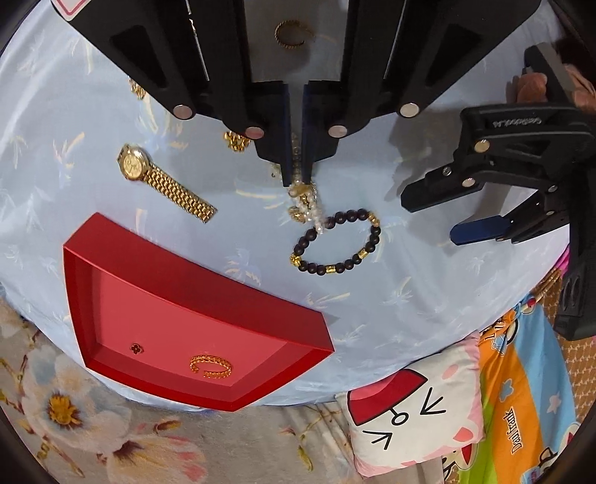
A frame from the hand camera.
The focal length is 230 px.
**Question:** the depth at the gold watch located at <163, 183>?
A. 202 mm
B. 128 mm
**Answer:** B

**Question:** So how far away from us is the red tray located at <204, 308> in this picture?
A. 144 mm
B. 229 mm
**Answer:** A

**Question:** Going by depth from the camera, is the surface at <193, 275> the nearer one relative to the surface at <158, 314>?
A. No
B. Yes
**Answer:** B

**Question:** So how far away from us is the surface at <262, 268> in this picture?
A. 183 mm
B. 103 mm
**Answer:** A

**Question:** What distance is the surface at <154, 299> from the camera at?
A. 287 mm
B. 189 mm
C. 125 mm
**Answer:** B

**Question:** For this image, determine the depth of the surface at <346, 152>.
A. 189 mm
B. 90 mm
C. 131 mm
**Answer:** C

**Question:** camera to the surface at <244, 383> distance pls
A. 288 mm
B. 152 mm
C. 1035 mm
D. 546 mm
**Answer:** A

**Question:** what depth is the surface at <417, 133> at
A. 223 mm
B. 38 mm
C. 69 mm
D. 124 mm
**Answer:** D

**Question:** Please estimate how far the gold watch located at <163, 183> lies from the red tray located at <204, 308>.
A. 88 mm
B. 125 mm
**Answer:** A

